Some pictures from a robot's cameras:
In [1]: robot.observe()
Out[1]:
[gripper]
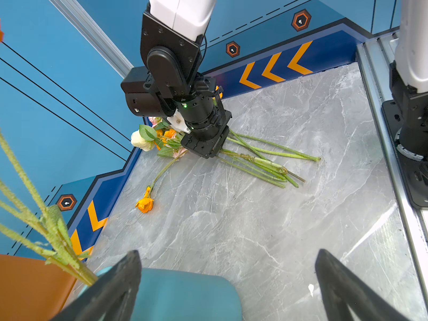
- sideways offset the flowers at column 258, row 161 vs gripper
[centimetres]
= right by 6.8
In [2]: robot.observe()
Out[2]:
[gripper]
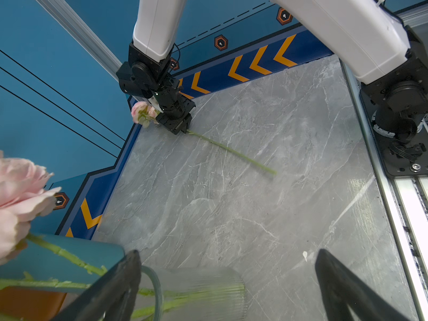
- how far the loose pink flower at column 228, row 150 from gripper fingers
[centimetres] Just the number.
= 39.0
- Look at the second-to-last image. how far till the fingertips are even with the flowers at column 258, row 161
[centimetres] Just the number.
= 27.7
